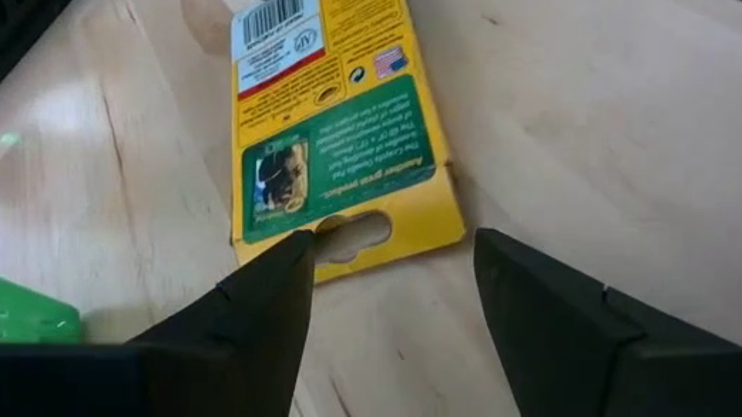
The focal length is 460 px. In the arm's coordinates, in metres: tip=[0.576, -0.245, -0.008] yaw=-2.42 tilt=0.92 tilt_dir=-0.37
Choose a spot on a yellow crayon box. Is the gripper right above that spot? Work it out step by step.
Yellow crayon box: pixel (339, 140)
Where the gripper would land: (413, 253)
Error right in the picture ≈ -0.019 m
Error up in the picture ≈ 0.036 m
Picture right, in the arm's axes = (cos(yaw), sin(yaw)) = (cos(-2.42), sin(-2.42)) = (-0.751, -0.661)
Picture up, in the arm's axes = (-sin(yaw), cos(yaw)) = (0.661, -0.751)
Move = error right · picture right + error up · picture up = -0.019 · (-0.751, -0.661) + 0.036 · (0.661, -0.751) = (0.038, -0.014) m
Target = tip + move = (0.576, -0.245) + (0.038, -0.014) = (0.614, -0.259) m
Distance to move = √(0.038² + (-0.014)²) = 0.040 m
Lined up (within 0.02 m)? 0.040 ≥ 0.02, so no
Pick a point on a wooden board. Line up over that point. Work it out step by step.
Wooden board: pixel (617, 80)
Where the gripper would land: (413, 253)
Error right in the picture ≈ 0.054 m
Error up in the picture ≈ 0.035 m
Picture right, in the arm's axes = (cos(yaw), sin(yaw)) = (cos(-2.42), sin(-2.42)) = (-0.751, -0.661)
Picture up, in the arm's axes = (-sin(yaw), cos(yaw)) = (0.661, -0.751)
Move = error right · picture right + error up · picture up = 0.054 · (-0.751, -0.661) + 0.035 · (0.661, -0.751) = (-0.017, -0.062) m
Target = tip + move = (0.576, -0.245) + (-0.017, -0.062) = (0.559, -0.307) m
Distance to move = √((-0.017)² + (-0.062)²) = 0.064 m
Lined up to begin with (within 0.02 m)? 0.064 ≥ 0.02, so no
